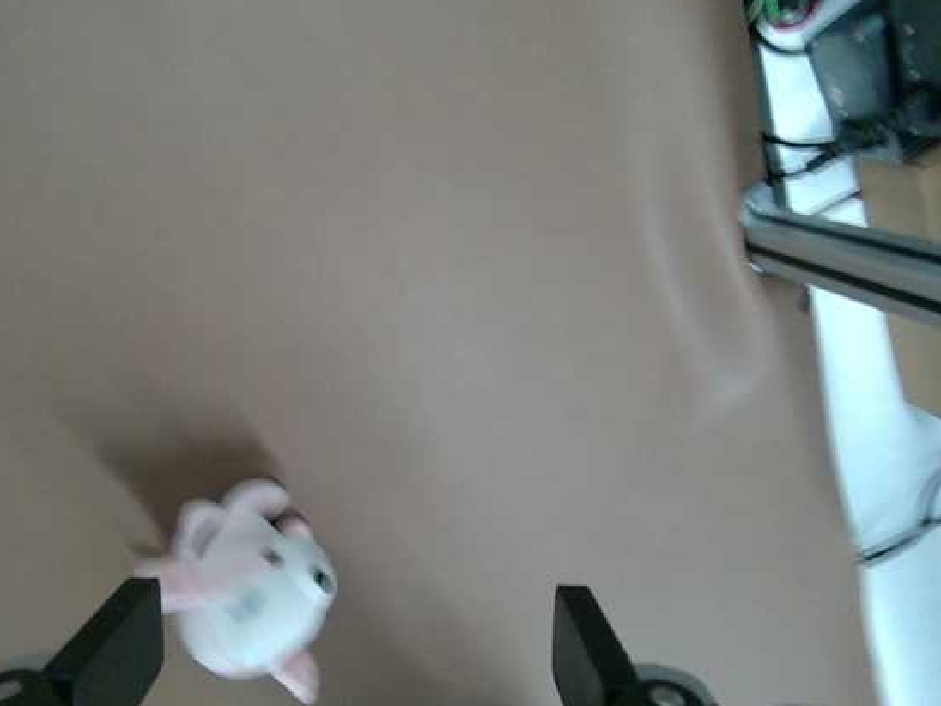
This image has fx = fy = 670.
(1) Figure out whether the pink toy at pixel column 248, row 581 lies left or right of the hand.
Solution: left
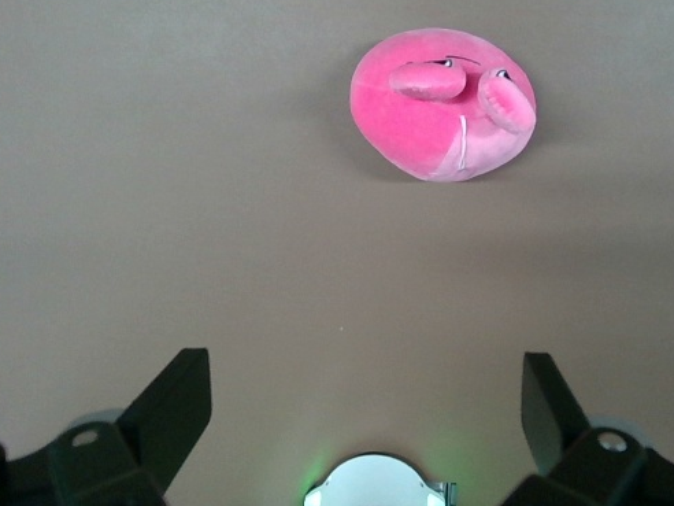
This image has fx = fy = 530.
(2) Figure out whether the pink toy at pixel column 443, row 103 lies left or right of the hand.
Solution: right
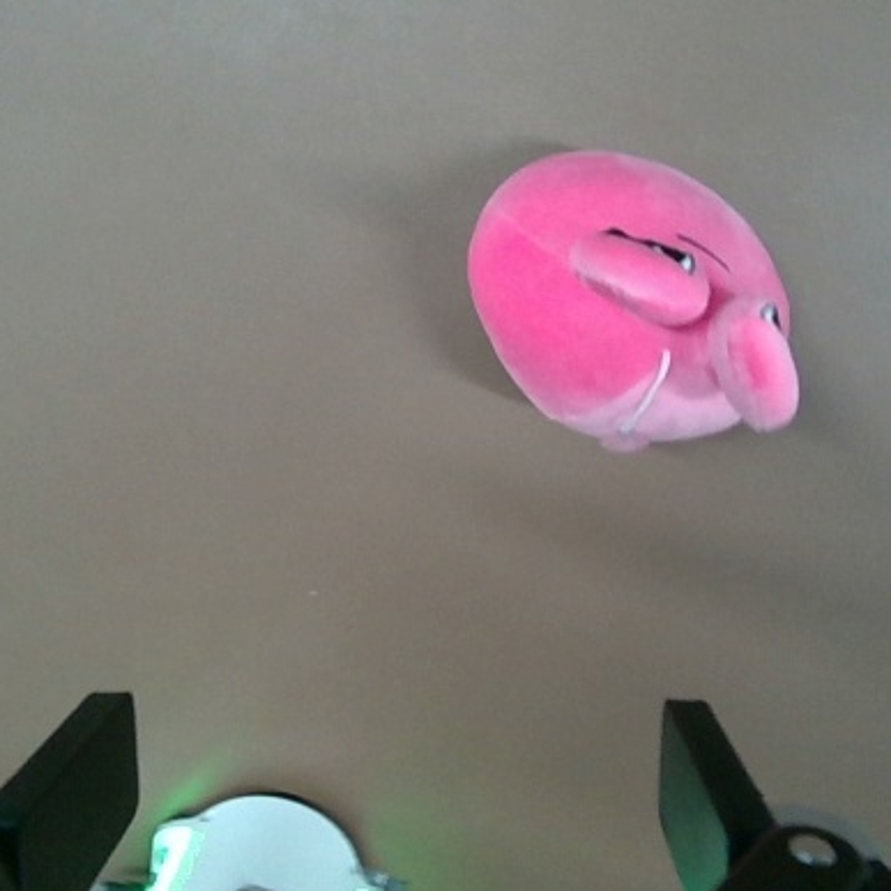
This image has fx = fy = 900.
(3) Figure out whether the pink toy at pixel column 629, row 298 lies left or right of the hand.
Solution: right
